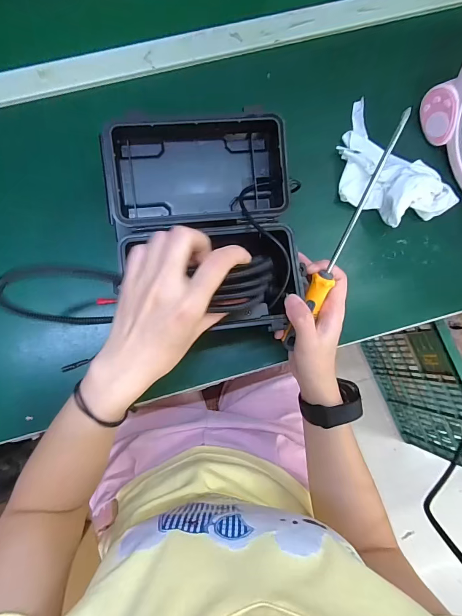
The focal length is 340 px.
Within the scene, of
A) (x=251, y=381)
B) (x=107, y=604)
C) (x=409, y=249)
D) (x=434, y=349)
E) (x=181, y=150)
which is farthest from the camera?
(x=434, y=349)

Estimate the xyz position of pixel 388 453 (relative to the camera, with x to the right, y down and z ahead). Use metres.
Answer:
(0.506, 0.476, 1.124)

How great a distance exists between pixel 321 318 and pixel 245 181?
0.543 ft

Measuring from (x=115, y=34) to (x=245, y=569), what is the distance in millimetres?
991

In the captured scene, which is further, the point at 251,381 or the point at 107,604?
the point at 251,381

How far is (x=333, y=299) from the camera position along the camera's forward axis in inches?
13.93

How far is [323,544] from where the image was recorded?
25.6 cm

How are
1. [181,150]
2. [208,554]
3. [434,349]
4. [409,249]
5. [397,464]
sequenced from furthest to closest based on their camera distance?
[397,464], [434,349], [409,249], [181,150], [208,554]

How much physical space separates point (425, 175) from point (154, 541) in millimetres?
459

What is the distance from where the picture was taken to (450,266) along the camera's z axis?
44.7 centimetres

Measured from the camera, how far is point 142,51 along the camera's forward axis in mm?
426

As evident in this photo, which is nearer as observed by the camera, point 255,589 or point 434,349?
point 255,589

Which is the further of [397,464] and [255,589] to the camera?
[397,464]

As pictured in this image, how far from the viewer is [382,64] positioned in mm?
463

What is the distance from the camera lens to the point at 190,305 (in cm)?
24.6

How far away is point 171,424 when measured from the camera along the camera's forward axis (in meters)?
0.503

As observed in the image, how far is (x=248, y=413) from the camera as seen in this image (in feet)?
1.826

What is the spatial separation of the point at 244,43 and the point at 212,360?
0.417 metres

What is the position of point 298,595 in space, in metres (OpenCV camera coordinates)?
(0.041, 0.181, 0.211)

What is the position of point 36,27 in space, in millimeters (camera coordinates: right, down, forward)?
(-433, -622, 724)

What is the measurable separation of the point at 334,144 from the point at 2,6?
2.561 feet

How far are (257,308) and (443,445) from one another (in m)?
0.883

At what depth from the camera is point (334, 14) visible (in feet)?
1.535
